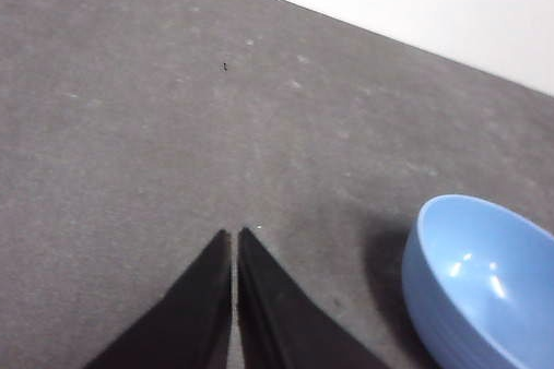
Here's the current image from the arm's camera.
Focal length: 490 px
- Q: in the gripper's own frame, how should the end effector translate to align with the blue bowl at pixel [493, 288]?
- right: 16.5 cm, down: 14.0 cm
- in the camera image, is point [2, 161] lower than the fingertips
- no
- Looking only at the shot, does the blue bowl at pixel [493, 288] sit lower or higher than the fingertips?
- lower
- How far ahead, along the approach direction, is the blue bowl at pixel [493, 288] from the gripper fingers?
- 15.8 cm
